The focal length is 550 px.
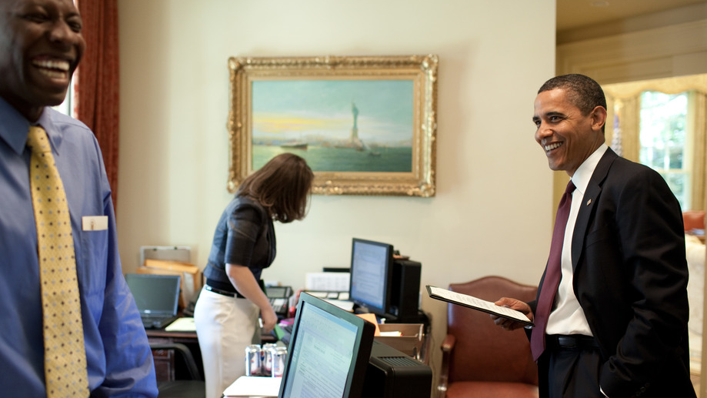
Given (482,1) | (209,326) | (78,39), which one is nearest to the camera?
(78,39)

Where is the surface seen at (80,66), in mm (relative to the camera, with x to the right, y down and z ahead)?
(-1742, -844, 3494)

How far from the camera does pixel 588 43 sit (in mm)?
4436

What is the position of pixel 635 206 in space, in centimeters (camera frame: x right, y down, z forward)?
(82, 2, 159)

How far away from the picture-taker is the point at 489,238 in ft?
12.5

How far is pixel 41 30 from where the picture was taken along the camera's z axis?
1.02 meters

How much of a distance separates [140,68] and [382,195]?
1.99 metres

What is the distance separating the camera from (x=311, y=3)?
3.86 m

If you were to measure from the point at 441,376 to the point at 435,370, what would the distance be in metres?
0.67

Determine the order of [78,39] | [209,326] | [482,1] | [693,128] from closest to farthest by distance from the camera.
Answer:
[78,39], [209,326], [482,1], [693,128]

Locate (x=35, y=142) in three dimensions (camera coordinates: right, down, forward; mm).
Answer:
(-642, -115, 1107)

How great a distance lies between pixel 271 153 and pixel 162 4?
1.35m

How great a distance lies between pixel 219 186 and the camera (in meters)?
3.98

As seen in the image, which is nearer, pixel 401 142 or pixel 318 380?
pixel 318 380

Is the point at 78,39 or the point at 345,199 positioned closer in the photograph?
the point at 78,39

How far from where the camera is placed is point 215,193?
399 cm

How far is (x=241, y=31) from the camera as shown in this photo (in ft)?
12.8

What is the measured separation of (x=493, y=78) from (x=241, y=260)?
221 centimetres

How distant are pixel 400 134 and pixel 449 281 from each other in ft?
3.56

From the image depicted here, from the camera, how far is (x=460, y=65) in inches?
149

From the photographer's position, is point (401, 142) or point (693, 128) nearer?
point (401, 142)

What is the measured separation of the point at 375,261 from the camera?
316 cm

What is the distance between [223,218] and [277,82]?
1.51 m
